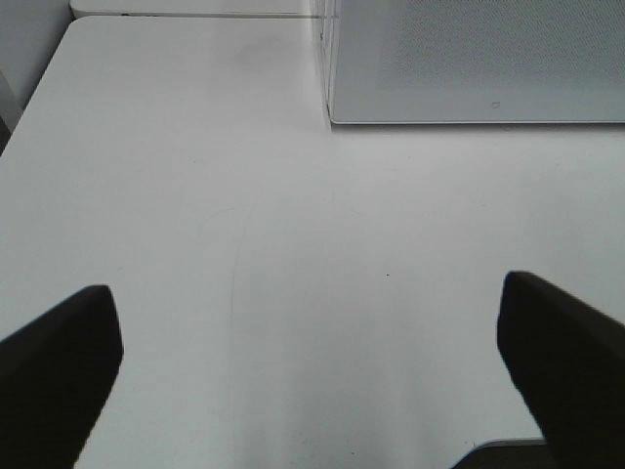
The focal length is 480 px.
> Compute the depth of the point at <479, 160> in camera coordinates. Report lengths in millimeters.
Approximately 512 millimetres.
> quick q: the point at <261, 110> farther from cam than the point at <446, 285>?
Yes
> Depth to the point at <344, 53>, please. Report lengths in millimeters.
Around 464 millimetres.
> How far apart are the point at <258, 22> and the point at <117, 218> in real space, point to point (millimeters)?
~374 millimetres
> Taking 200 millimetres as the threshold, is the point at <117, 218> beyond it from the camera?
Yes
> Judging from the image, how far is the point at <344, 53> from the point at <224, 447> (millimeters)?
Approximately 351 millimetres.
